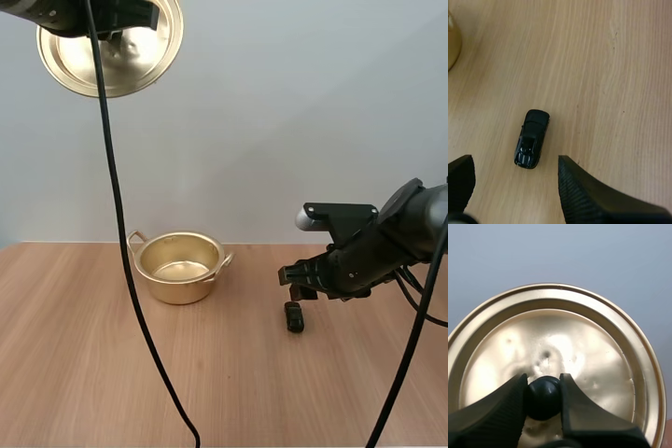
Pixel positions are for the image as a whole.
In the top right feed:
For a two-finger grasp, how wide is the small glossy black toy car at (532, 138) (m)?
0.027 m.
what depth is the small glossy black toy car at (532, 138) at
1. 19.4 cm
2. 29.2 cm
1
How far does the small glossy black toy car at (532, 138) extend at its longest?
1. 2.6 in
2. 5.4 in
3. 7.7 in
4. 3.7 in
1
